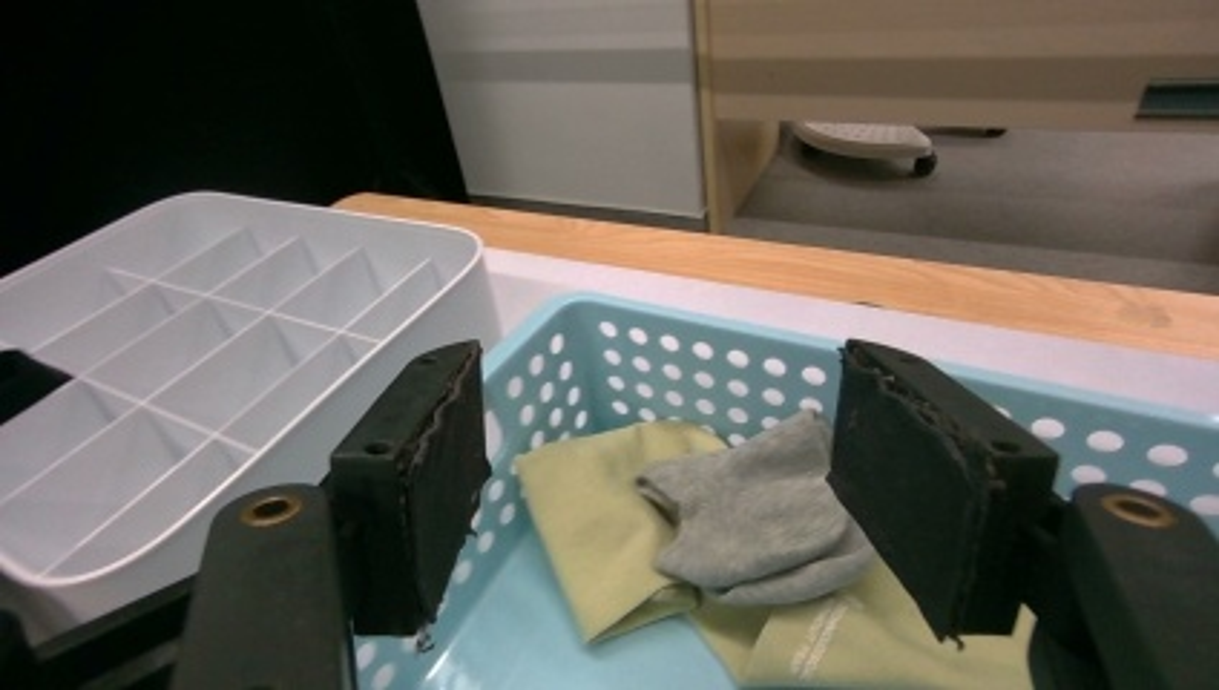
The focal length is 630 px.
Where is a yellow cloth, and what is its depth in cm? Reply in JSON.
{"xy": [602, 533], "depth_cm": 24.6}
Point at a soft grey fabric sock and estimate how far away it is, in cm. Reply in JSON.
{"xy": [771, 547], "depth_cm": 22.5}
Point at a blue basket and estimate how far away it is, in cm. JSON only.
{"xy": [610, 363], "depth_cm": 28.8}
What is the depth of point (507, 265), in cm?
47.5
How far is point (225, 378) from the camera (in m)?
0.34
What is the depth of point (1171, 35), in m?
1.04
